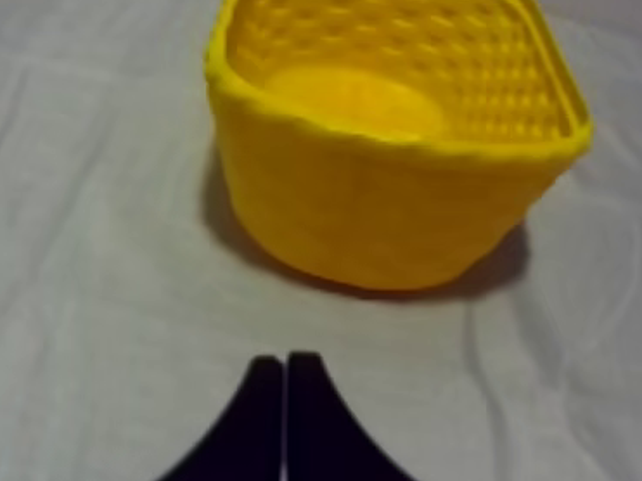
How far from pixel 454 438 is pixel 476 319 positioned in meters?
0.074

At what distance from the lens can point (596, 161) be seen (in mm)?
469

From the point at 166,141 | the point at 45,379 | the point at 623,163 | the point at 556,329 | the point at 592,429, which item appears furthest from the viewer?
the point at 623,163

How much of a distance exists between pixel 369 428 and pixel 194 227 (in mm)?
141

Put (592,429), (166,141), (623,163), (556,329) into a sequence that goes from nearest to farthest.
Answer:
1. (592,429)
2. (556,329)
3. (166,141)
4. (623,163)

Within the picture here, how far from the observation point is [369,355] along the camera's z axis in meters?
0.319

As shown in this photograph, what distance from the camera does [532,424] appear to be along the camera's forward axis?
307mm

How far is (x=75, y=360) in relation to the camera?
28.7cm

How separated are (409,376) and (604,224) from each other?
196 mm

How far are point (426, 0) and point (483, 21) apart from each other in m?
0.042

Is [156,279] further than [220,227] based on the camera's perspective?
No

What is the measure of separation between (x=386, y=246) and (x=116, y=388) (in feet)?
0.453

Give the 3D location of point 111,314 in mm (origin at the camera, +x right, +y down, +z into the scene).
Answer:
(-99, 35, 308)

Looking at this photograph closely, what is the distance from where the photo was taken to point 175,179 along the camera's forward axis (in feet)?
1.230

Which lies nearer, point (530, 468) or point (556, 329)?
point (530, 468)

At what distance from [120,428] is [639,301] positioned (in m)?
0.303

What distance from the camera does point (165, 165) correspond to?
1.249 feet

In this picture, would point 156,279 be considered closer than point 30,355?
No

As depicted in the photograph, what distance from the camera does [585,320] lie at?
359 mm

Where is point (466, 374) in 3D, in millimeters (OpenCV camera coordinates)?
(71, 66, 321)

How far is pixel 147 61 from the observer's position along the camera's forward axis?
44.7 cm

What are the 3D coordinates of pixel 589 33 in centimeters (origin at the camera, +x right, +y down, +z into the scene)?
(27.3, -20.8, 62.2)

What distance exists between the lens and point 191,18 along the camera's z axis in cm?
49.6
